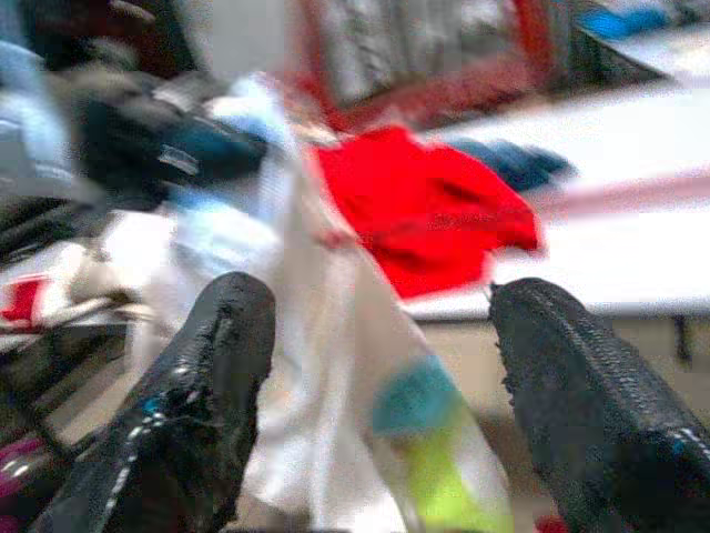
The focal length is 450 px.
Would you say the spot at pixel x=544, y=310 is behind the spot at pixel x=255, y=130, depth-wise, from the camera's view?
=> No.
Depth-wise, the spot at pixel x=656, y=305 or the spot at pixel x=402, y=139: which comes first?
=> spot at pixel x=656, y=305
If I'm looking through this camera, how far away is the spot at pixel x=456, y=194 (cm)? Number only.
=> 47.8
